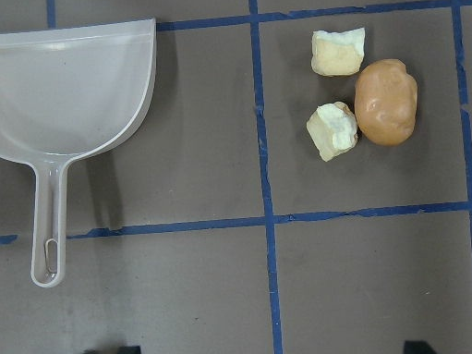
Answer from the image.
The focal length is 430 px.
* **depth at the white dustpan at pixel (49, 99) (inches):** 20.1
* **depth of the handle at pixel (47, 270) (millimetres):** 434
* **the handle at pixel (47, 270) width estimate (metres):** 0.031
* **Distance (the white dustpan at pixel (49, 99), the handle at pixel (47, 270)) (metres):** 0.208
